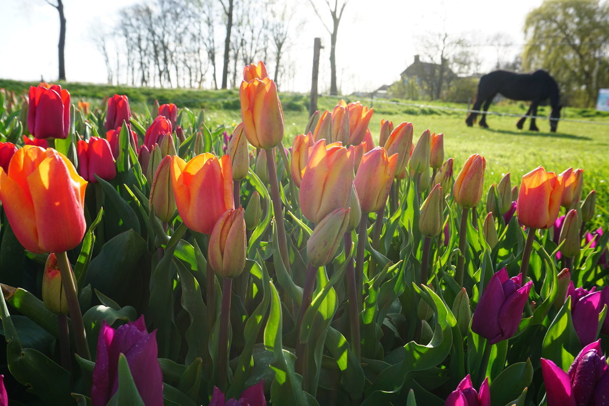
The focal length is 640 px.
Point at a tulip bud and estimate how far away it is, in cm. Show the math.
Location: (228, 244)
Endpoints: (224, 277), (232, 209)
Apparent size = √((232 - 224)² + (277 - 209)²) = 68 px
True size ≈ 5.5 cm
Depth = focal length · true size / apparent size = 640 · 5.5 / 68 = 51.8 cm
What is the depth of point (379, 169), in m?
0.586
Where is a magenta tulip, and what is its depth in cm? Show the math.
Location: (500, 307)
Endpoints: (486, 338), (519, 273)
Apparent size = √((519 - 486)² + (338 - 273)²) = 73 px
True size ≈ 6.4 cm
Depth = focal length · true size / apparent size = 640 · 6.4 / 73 = 56.1 cm
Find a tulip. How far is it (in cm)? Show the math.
Location: (326, 180)
Endpoints: (314, 222), (337, 143)
Apparent size = √((337 - 314)² + (222 - 143)²) = 82 px
True size ≈ 6.9 cm
Depth = focal length · true size / apparent size = 640 · 6.9 / 82 = 53.9 cm
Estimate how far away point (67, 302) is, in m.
0.527
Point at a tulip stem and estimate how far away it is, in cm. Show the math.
Location: (352, 298)
Endpoints: (347, 232), (358, 359)
Apparent size = √((358 - 347)² + (359 - 232)²) = 127 px
True size ≈ 11.8 cm
Depth = focal length · true size / apparent size = 640 · 11.8 / 127 = 59.5 cm
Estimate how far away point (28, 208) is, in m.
0.481
